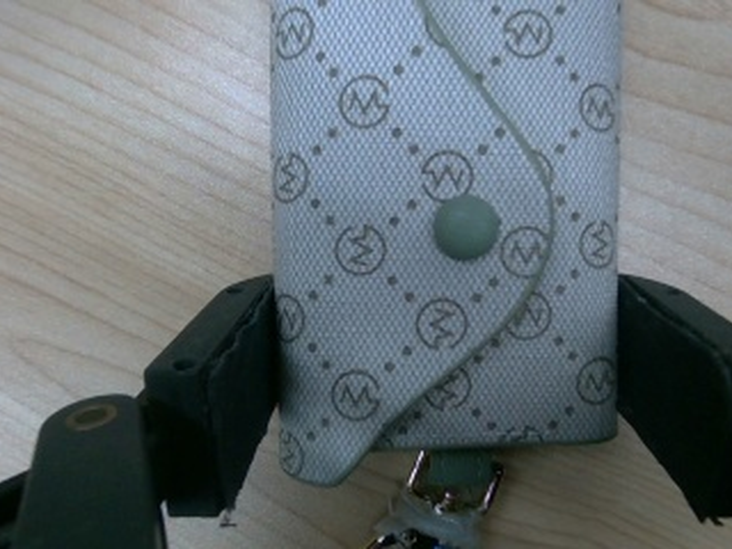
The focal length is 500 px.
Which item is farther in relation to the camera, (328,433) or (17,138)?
(17,138)

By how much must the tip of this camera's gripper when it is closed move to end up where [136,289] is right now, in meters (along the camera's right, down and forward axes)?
(-0.067, -0.003, 0.000)

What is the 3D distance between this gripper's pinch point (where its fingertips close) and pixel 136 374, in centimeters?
6.9

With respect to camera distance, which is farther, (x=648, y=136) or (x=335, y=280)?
(x=648, y=136)

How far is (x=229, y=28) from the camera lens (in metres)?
0.11

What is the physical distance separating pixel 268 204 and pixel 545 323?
63 mm

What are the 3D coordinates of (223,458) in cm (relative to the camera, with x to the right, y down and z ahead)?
(-1.9, 2.4, 6.7)

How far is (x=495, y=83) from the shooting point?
0.07 metres

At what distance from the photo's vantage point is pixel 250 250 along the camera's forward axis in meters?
0.11

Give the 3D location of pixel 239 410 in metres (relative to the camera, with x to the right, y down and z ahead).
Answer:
(-0.018, 0.019, 0.072)

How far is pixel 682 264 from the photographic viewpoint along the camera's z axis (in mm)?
104

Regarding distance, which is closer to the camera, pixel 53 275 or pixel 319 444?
pixel 319 444

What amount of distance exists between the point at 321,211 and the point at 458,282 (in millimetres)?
23

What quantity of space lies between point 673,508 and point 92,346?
0.441 ft

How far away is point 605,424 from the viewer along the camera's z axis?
7.7 centimetres

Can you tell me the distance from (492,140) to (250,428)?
0.182ft

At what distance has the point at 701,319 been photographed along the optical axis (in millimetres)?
69

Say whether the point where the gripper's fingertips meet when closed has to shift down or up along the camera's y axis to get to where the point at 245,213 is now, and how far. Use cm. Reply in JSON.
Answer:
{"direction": "up", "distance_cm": 1.9}

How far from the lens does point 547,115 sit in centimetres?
7.3

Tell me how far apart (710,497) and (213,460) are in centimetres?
6.6

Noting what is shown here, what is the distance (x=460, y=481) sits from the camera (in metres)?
0.10

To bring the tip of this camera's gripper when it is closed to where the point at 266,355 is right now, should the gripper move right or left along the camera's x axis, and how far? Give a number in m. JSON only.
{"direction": "left", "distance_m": 0.033}

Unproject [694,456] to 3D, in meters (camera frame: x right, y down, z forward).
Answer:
(0.046, 0.026, 0.067)

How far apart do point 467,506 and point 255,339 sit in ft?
0.19

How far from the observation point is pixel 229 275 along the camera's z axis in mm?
110
